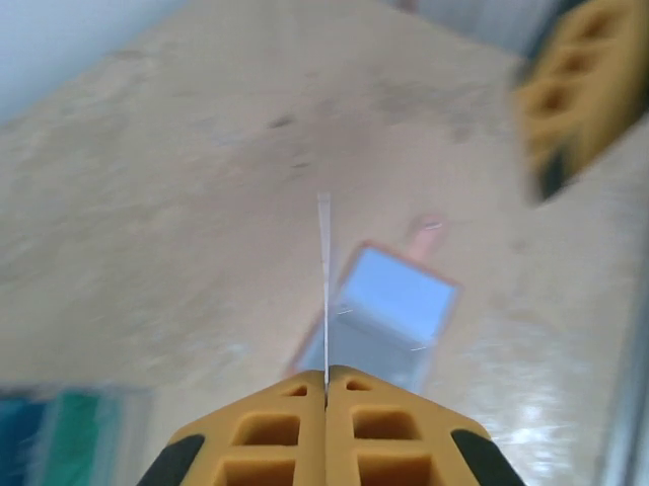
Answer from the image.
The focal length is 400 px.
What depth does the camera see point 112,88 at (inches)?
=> Approximately 20 inches.
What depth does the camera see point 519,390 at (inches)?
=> Approximately 14 inches.
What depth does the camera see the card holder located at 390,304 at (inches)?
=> Approximately 15 inches.
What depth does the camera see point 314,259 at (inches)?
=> Approximately 16 inches.
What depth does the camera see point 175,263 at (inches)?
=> Approximately 15 inches.
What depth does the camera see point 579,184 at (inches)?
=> Approximately 18 inches.
